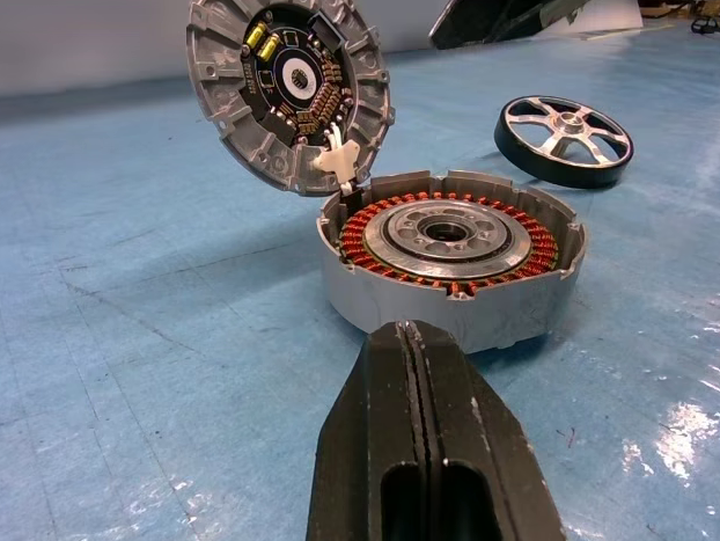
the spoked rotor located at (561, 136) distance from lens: 28 cm
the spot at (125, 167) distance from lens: 31 cm
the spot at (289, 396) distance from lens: 14 cm
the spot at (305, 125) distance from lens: 18 cm
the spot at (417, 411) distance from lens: 7 cm
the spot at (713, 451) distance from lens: 12 cm
